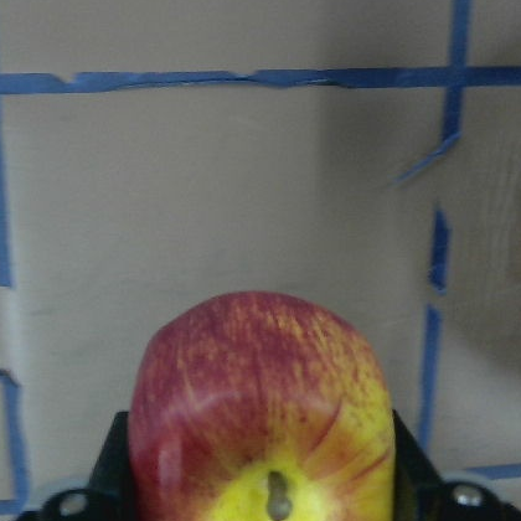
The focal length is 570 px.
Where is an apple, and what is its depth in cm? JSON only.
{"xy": [262, 413], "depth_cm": 11.7}
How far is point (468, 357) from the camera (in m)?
0.335
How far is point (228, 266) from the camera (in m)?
0.311
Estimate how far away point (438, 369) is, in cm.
33.5
